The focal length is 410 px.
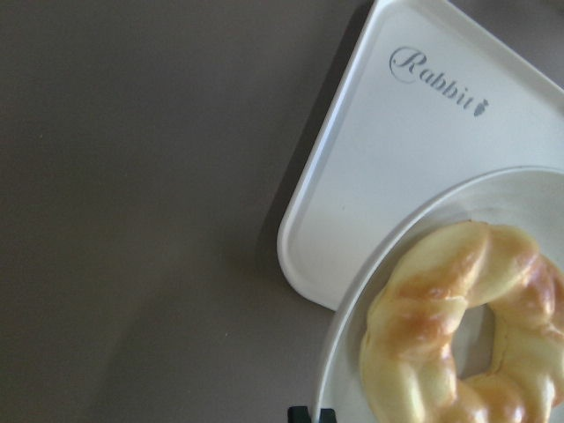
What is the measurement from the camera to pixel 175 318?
24.3cm

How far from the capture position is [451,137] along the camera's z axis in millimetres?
309

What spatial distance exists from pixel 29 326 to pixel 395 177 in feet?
0.799

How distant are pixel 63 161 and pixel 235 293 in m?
0.124

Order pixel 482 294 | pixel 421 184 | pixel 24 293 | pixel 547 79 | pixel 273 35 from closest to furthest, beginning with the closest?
pixel 482 294 < pixel 24 293 < pixel 273 35 < pixel 421 184 < pixel 547 79

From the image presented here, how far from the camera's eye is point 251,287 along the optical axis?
259mm

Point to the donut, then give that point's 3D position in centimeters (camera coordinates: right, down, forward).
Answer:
(467, 326), at (8.8, 5.3, 19.4)

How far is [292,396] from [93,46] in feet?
0.800

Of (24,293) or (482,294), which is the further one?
(24,293)

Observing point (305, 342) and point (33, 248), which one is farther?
point (305, 342)

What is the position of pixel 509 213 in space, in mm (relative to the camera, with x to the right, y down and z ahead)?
(108, 0, 194)

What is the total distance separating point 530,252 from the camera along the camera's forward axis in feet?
0.557

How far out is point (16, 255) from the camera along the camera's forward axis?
0.216m

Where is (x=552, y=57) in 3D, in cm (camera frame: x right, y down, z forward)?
(23.1, -13.3, 34.7)

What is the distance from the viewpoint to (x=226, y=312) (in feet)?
0.832

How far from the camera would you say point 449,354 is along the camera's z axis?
0.525ft

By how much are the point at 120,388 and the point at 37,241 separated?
94mm

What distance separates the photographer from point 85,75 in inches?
8.99
